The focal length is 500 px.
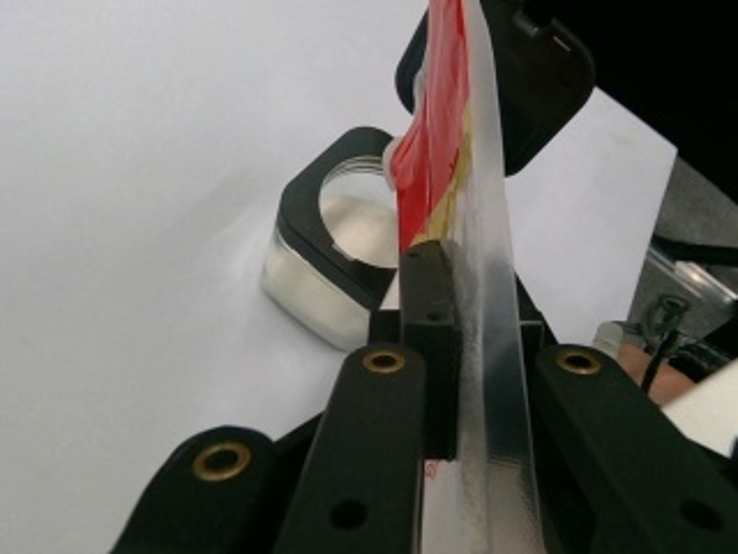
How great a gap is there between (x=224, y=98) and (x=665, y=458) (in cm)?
31.9

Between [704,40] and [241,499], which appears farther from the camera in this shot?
[704,40]

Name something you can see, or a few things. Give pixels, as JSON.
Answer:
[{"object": "bag", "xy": [485, 287]}]

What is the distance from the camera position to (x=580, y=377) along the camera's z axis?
69 mm

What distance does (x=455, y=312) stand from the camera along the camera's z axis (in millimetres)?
88

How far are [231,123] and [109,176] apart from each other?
7.7 centimetres

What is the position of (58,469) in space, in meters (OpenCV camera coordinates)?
(-0.132, 0.082, 0.220)

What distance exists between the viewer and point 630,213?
0.388 m

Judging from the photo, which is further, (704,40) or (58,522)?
(704,40)

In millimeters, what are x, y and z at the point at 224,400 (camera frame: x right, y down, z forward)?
(-70, 61, 250)

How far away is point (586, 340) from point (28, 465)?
314 mm

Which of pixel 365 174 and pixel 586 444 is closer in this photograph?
pixel 586 444

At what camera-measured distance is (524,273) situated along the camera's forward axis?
0.334 metres

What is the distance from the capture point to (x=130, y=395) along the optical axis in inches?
9.42

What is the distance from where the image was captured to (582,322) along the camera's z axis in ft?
1.095

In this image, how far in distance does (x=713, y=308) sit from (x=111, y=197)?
4.970 ft

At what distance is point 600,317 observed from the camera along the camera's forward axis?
0.341 metres

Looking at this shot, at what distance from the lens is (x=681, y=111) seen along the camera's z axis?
113.3cm
